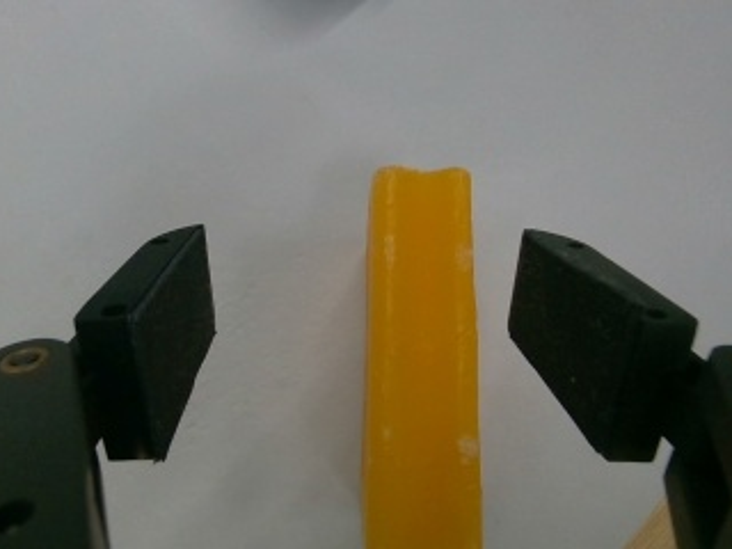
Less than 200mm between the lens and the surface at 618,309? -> Yes.
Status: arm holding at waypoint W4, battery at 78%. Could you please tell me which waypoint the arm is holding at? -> Waypoint W4
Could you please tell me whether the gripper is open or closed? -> The gripper is open.
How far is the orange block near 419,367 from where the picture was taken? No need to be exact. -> 131mm.
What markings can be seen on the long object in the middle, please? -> A few pale, whitish smudges
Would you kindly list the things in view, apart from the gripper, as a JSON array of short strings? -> ["yellow-orange block", "white surface", "light brown item at the bottom right corner"]
